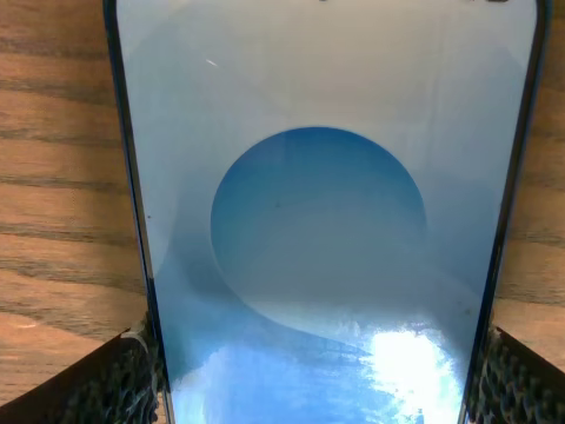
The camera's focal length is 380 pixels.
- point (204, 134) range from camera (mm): 76
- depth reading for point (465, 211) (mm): 76
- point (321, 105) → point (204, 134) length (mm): 24
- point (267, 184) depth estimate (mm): 78
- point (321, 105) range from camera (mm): 72
